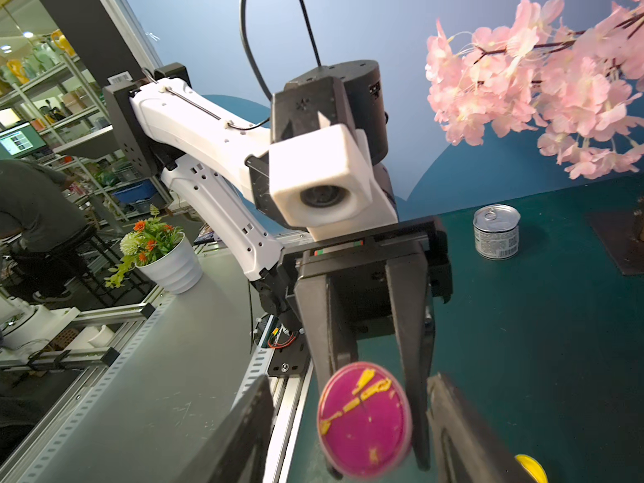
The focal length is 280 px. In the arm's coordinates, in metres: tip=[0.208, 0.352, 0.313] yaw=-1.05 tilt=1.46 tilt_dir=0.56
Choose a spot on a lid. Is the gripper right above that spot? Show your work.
Lid: pixel (363, 420)
Going straight down, the gripper lands at: (350, 399)
Offset right in the picture: about 0.003 m
Offset up in the picture: about -0.004 m
Picture right, in the arm's axes = (cos(yaw), sin(yaw)) = (cos(-1.05), sin(-1.05)) = (0.498, -0.867)
Picture up, in the arm's axes = (-sin(yaw), cos(yaw)) = (0.867, 0.498)
Move = offset right * picture right + offset up * picture up = 0.003 * (0.498, -0.867) + (-0.004) * (0.867, 0.498) = (-0.002, -0.005) m
New position = tip + move = (0.208, 0.352) + (-0.002, -0.005) = (0.206, 0.347) m
Length of the move = sqrt((-0.002)^2 + (-0.005)^2) = 0.005 m
Lined up (within 0.02 m)? 0.005 < 0.02, so yes
